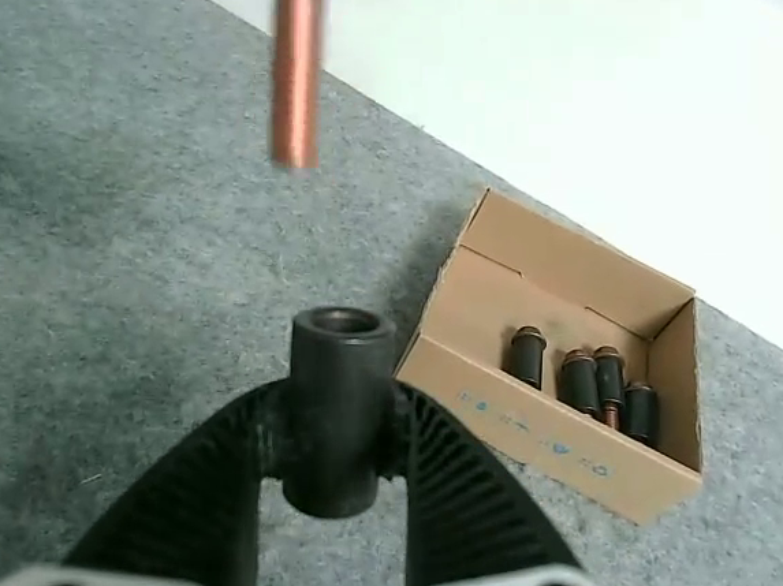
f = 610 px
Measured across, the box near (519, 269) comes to 16.7 centimeters.
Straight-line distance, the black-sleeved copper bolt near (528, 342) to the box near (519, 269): 7.9 centimeters.
